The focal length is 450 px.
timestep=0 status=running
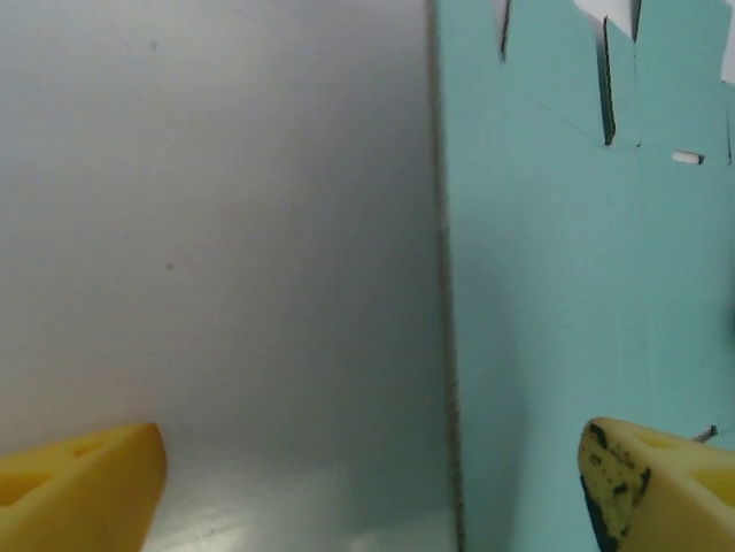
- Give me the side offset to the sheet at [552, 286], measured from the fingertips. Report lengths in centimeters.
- Maybe 6.6 cm right.
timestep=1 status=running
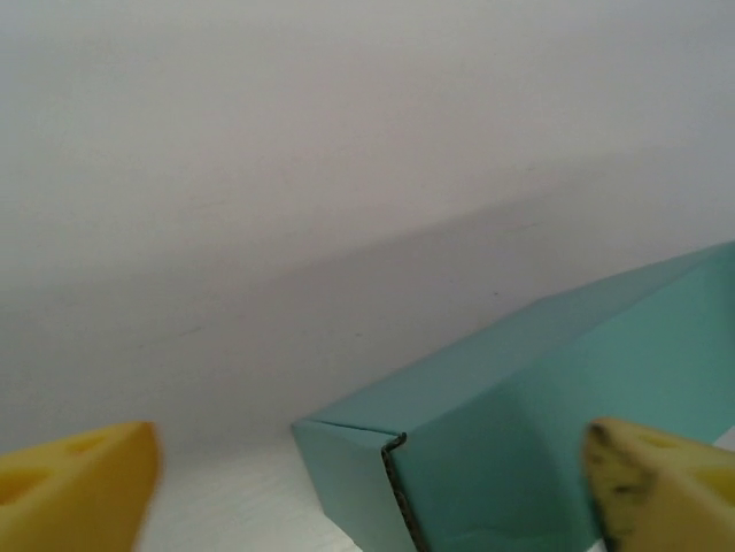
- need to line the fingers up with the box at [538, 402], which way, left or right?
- Right, I think.
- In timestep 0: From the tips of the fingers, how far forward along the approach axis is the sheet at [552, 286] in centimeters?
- Around 8.0 cm to go.
